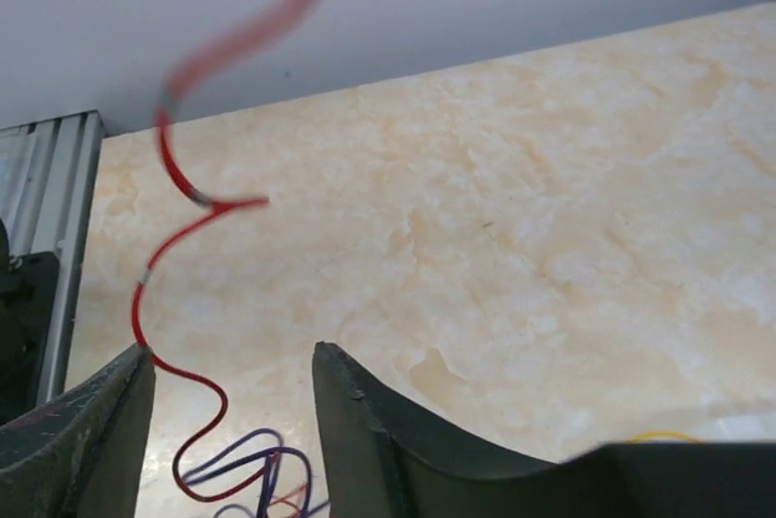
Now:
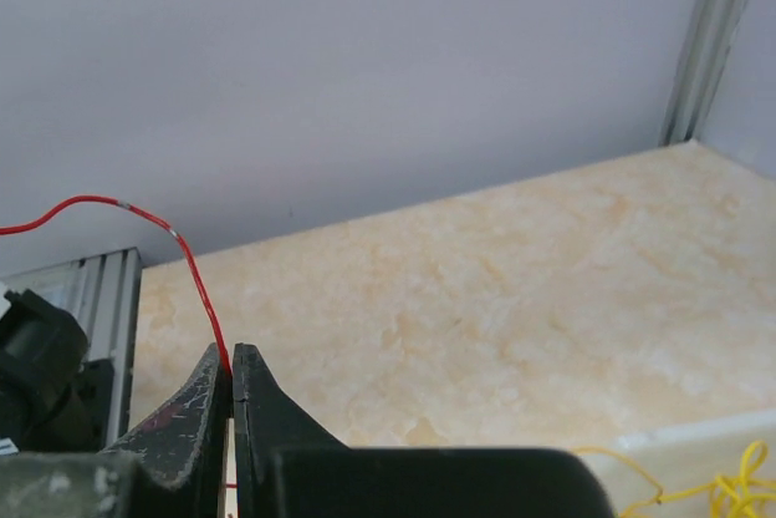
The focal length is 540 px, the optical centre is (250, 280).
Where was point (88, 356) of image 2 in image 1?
[30, 248]
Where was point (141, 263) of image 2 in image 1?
[102, 131]
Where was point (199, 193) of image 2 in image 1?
[172, 42]
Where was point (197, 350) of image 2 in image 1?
[159, 245]
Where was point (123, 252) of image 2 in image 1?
[82, 115]
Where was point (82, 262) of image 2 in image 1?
[32, 126]
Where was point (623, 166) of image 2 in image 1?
[725, 23]
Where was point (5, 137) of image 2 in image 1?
out of view
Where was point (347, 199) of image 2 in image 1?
[359, 57]
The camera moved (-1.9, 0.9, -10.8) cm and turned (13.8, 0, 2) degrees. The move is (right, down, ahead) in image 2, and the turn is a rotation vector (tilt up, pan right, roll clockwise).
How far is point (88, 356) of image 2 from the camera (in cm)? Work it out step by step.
Same point in image 1: (30, 248)
Lens distortion: small
Without the rotation = (30, 248) rotated by (-13.8, 0, -2) degrees = (28, 387)
Disparity in x = 28 - 88 = -60 px
Pixels from centre = 28 - 250 = -222 px
Depth = (focal length * move right - pixels from centre * move ahead) / disparity = (540 * (-1.9) - (-222) * (-10.8)) / (-60) = (-1026 - 2397.6) / (-60) = -3423.6 / (-60) = 57.1 cm
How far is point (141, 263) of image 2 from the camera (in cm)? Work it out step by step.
Same point in image 1: (102, 131)
Lens distortion: small
Without the rotation = (102, 131) rotated by (-13.8, 0, -2) degrees = (104, 270)
Disparity in x = 104 - 141 = -37 px
Pixels from centre = 104 - 250 = -146 px
Depth = (focal length * move right - pixels from centre * move ahead) / disparity = (540 * (-1.9) - (-146) * (-10.8)) / (-37) = (-1026 - 1576.8) / (-37) = -2602.8 / (-37) = 70.3 cm
